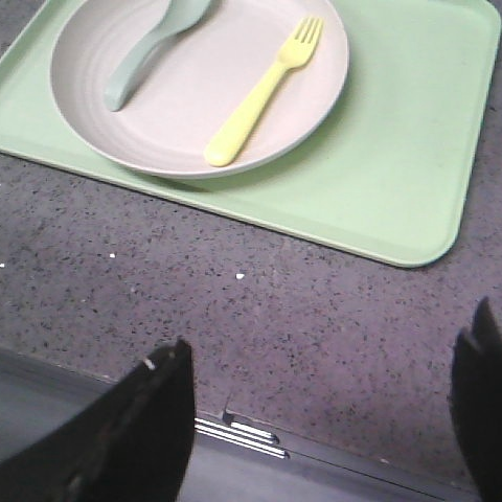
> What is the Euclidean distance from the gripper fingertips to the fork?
~35.7 cm.
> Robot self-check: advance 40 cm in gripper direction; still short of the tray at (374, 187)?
No.
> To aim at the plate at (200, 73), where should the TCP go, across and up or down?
9.2 cm to the left and 4.9 cm up.
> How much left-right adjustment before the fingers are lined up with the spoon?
15.0 cm to the left.
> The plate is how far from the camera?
~41.5 cm.
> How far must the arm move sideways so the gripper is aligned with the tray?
4.3 cm to the right.
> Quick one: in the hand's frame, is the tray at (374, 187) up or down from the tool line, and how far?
2.4 cm down.
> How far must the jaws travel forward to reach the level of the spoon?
~30.8 cm.
